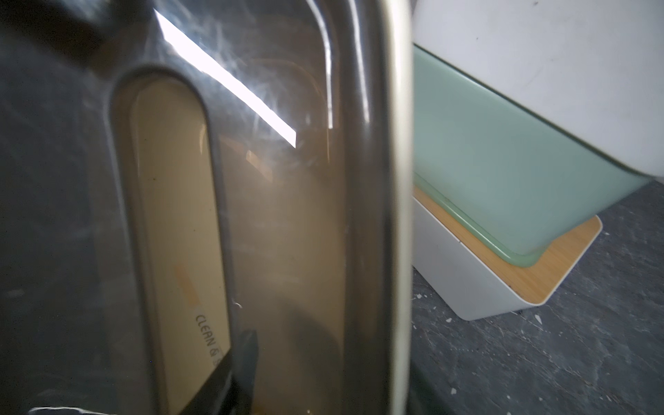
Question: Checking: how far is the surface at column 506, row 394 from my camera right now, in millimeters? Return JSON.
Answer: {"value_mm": 228}

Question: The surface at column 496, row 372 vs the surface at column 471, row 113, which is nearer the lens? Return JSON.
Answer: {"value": "surface at column 471, row 113"}

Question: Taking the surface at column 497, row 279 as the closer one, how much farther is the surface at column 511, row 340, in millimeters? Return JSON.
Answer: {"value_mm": 63}

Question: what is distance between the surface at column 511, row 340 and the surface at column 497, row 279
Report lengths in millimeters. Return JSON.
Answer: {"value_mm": 120}

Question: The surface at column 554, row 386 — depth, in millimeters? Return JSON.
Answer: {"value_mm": 232}

